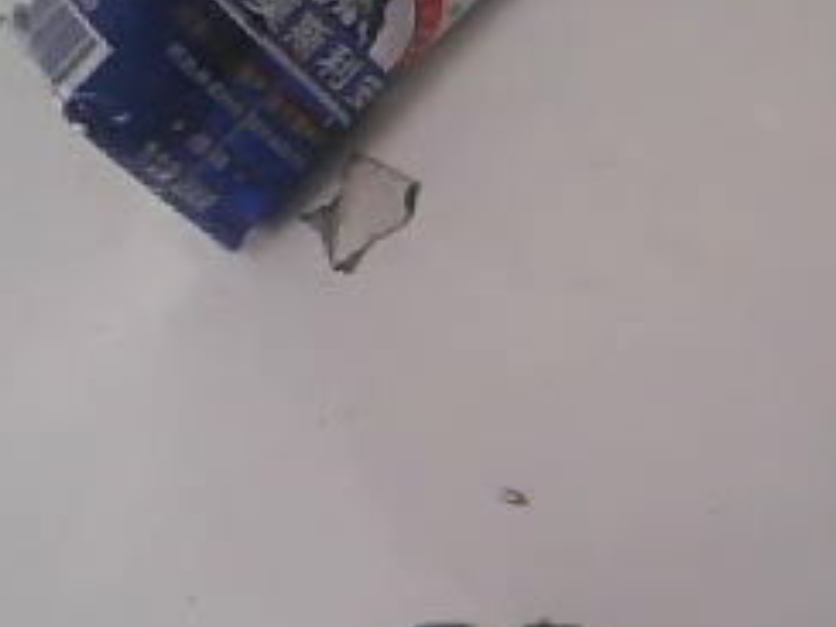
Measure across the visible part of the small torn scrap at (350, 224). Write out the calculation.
Real size ≈ 1.8 cm
Edge pixels: (326, 253), (396, 173)
Apparent size = sqrt((396 - 326)^2 + (253 - 173)^2) = 106 px
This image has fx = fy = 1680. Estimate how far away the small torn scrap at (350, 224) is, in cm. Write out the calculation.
Depth = focal length * real size / apparent size = 1680 * 1.8 / 106 = 28.5 cm
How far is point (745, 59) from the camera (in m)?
0.260
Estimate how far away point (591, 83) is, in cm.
27.5
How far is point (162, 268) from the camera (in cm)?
30.8
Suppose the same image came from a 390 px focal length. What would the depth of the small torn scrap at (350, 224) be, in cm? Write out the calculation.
Depth = focal length * real size / apparent size = 390 * 1.8 / 106 = 6.6 cm
